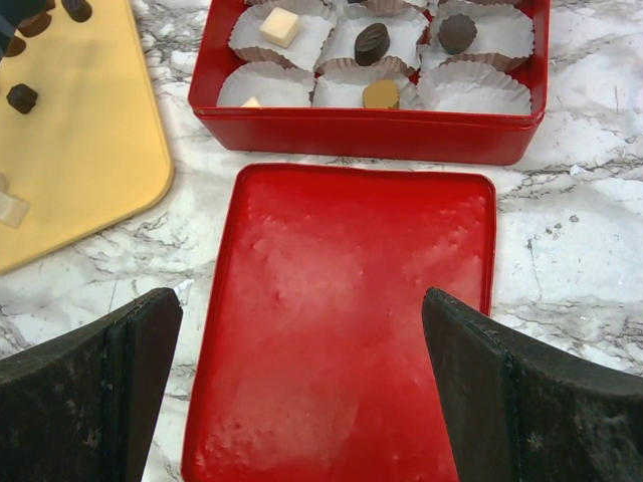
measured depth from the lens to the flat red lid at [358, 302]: 31.9 cm
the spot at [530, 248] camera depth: 30.7 cm
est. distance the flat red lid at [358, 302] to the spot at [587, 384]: 25.3 cm
